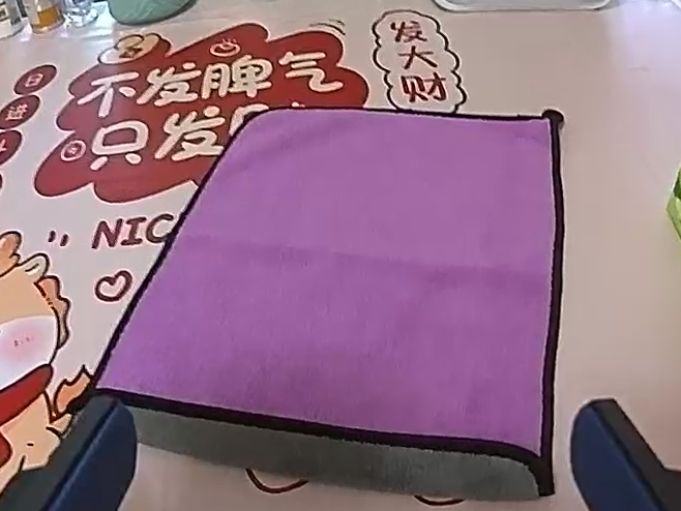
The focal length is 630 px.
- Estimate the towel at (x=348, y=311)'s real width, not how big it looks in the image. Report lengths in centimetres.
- 29.6 cm.
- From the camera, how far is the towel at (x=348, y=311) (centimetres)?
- 42.3 cm.
